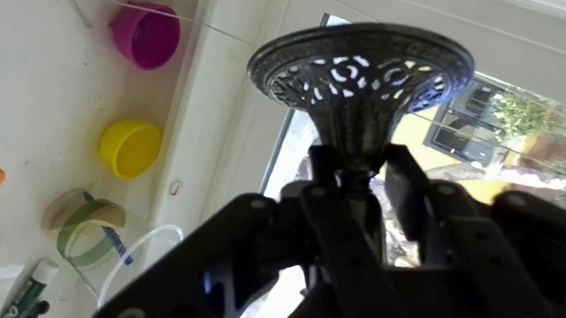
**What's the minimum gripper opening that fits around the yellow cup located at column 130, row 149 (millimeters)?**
roughly 59 mm

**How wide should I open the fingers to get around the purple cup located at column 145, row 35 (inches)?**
roughly 2.5 in

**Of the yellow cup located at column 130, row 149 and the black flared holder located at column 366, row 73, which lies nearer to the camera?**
the black flared holder

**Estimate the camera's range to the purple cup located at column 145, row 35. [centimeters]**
roughly 39.1 cm

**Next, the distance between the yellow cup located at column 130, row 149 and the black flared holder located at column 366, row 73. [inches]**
roughly 13.3 in

